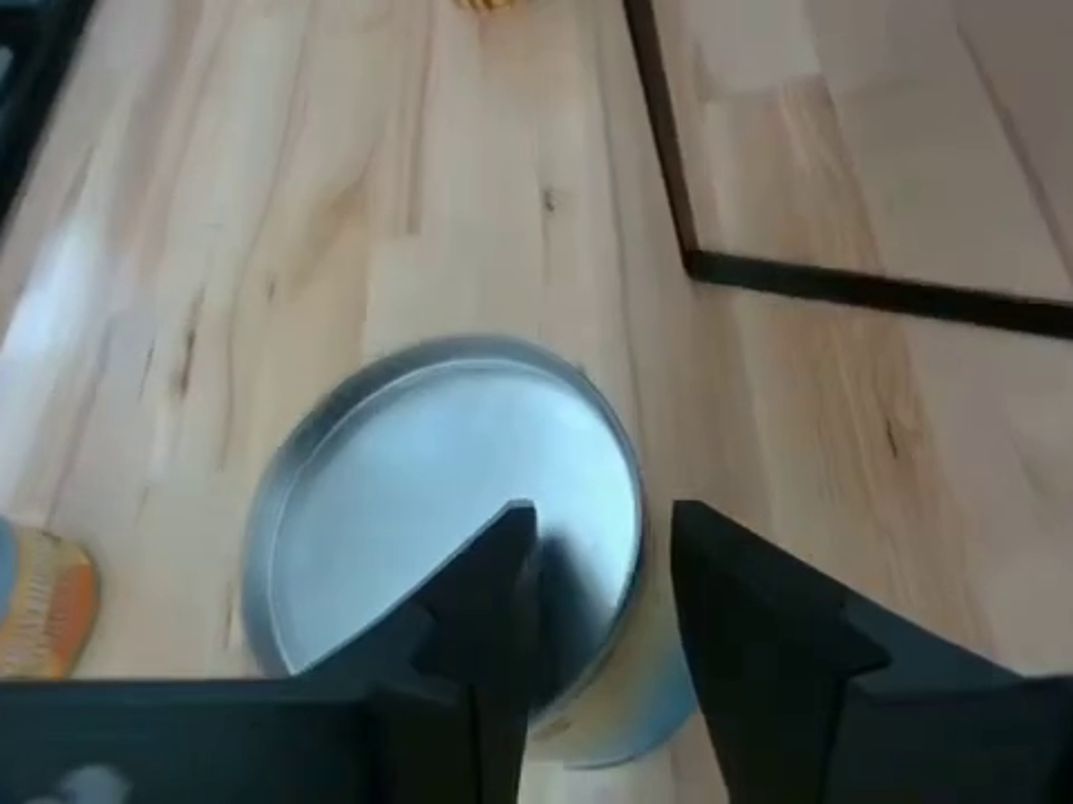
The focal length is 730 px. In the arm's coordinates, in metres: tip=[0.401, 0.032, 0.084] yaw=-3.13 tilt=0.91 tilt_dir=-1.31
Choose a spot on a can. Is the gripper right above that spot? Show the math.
Can: at (445, 530)
Going straight down, the gripper lands at: (601, 535)
Gap right in the image: about -0.025 m
Gap up in the image: about 0.002 m
Image right, in the arm's axes = (cos(yaw), sin(yaw)) = (cos(-3.13), sin(-3.13)) = (-1.000, -0.012)
Image up, in the arm's axes = (-sin(yaw), cos(yaw)) = (0.012, -1.000)
Move = gap right * image right + gap up * image up = -0.025 * (-1.000, -0.012) + 0.002 * (0.012, -1.000) = (0.025, -0.002) m
New position = tip + move = (0.401, 0.032) + (0.025, -0.002) = (0.426, 0.030) m
Distance to move = sqrt(0.025^2 + (-0.002)^2) = 0.025 m
Lined up (within 0.02 m)? 0.025 >= 0.02, so no
